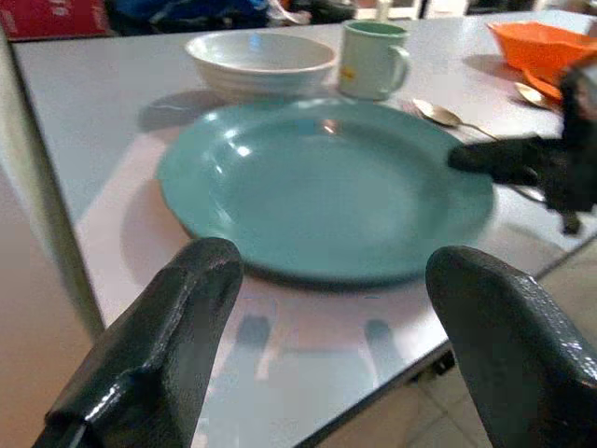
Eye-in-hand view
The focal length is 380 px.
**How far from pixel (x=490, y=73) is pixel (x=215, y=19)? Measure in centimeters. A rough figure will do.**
They're about 55 cm apart.

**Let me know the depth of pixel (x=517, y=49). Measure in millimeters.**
Maybe 605 mm.

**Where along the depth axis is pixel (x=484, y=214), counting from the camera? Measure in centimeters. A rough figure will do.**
It's about 24 cm away.

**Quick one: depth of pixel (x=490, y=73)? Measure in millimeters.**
The camera is 600 mm from pixel (x=490, y=73).

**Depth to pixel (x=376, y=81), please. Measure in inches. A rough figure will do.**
Roughly 18 in from the viewpoint.

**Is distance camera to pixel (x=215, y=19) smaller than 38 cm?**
No

